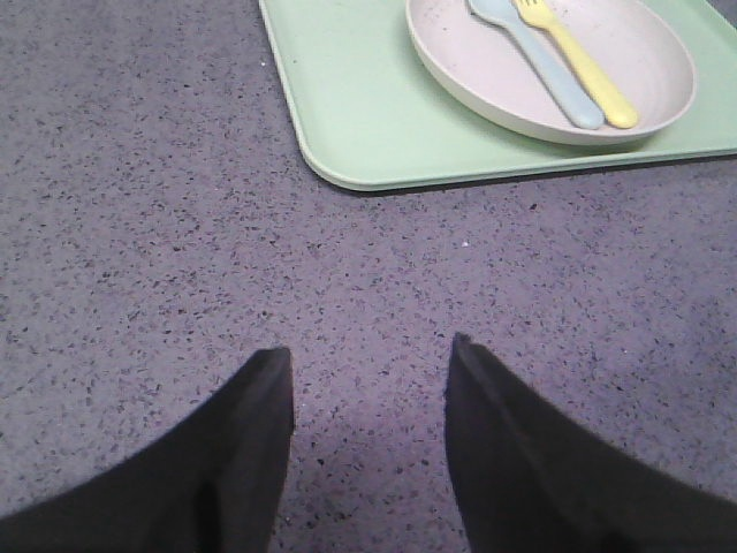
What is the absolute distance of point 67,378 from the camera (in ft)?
0.734

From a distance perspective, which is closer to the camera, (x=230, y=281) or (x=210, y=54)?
(x=230, y=281)

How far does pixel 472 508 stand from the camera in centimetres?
9.8

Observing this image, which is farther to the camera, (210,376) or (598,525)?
(210,376)

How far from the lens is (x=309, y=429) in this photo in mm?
228

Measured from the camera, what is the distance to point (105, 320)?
0.240 m

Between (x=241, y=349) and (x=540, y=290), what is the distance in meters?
0.150

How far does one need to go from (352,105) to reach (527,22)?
0.557 feet

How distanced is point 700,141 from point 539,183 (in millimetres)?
134

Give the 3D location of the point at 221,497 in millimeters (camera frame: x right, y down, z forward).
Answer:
(-19, 32, 74)

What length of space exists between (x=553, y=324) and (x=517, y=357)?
0.094 feet

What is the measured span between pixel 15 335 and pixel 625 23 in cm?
43.5

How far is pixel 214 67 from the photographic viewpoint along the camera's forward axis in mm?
347

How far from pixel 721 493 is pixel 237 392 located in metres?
0.237

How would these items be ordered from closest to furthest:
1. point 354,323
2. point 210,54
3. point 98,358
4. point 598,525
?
1. point 598,525
2. point 98,358
3. point 354,323
4. point 210,54

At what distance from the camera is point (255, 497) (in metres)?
0.089

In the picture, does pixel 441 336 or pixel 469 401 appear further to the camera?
pixel 441 336

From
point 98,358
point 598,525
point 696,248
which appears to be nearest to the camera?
point 598,525

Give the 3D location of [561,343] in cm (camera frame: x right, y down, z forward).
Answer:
(9.2, 4.4, 27.1)

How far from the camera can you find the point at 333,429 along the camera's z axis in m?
0.229

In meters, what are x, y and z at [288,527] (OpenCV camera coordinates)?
(-0.029, 0.100, 0.206)

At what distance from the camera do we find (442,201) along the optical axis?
31.3 cm

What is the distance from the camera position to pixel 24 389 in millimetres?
219
